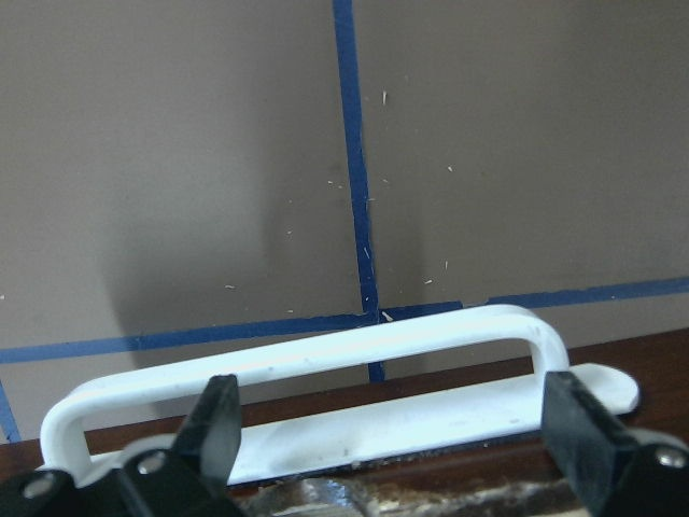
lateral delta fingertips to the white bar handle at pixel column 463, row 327 right: 2.4 cm
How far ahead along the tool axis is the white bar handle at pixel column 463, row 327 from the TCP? 0.7 cm
